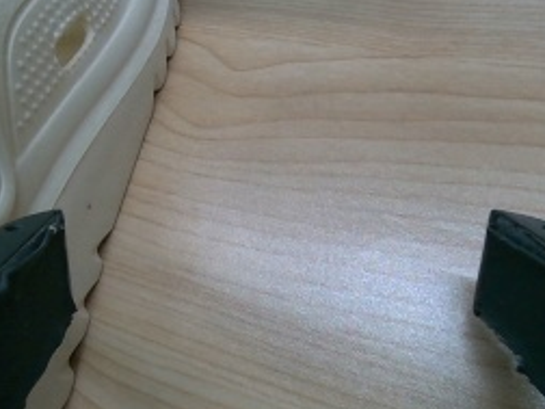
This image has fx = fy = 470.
Which of the spot at pixel 331,40 and the spot at pixel 81,256 is at the front, depth-wise?
spot at pixel 81,256
depth from camera for the spot at pixel 349,325
I need it in centimetres. Roughly is fine. Number only.
12
I'd like the distance from the camera to the spot at pixel 273,113. I need it in centimetres. Roughly is fine. Number only.
15
Quick one: depth of the spot at pixel 496,124? I need it in centimetres. Roughly is fine. Number only.
13
